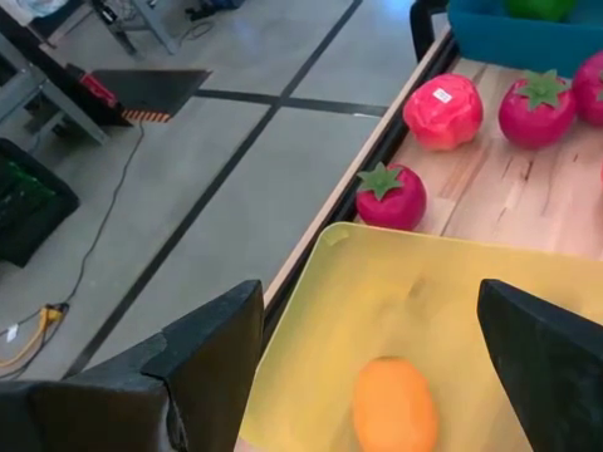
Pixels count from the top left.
Query: What's the depth to the yellow bin at column 555, row 279? [m]
Result: 0.28 m
Query: Guess how far point column 45, row 337 is from the lens. [m]
Result: 1.87 m
Query: How far would I have to move to get from the yellow bin at column 555, row 279 to point column 45, row 337 in a straight line? [m]
Result: 2.10 m
Query: Looking at this photo, what's the depth of point column 93, row 87? [m]
Result: 2.63 m
Query: Is point column 498, row 365 nearer than 0.05 m to the camera or not?
Result: no
Query: What's the distance between point column 420, row 298 and point column 344, row 428? [m]
Result: 0.13 m
Query: How far does the camera sit from point column 176, row 49? [m]
Result: 3.10 m
